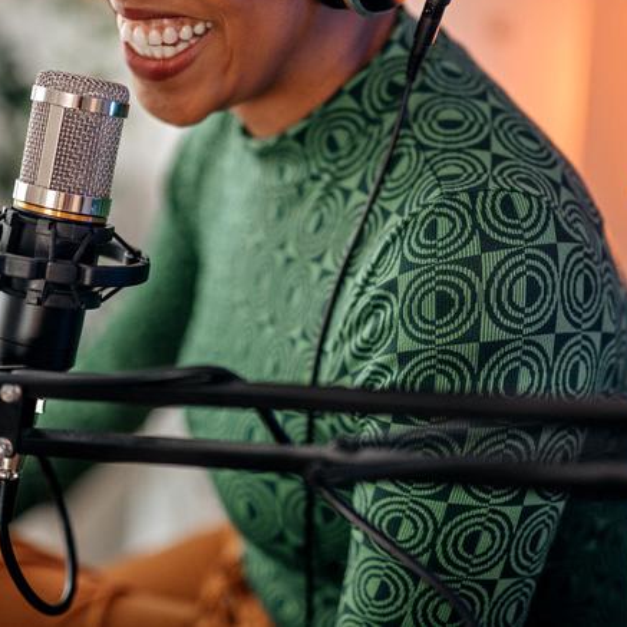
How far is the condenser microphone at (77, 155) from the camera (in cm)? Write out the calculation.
Opposite edges: (84, 75), (58, 217)
Actual size across the view ≈ 8.3 cm
Size in the image = √((84 − 58)² + (217 − 75)²) = 144 px
Focal length ≈ 1030 px
Depth = focal length × actual size ÷ size in the image = 1030 × 8.3 ÷ 144 = 59.4 cm
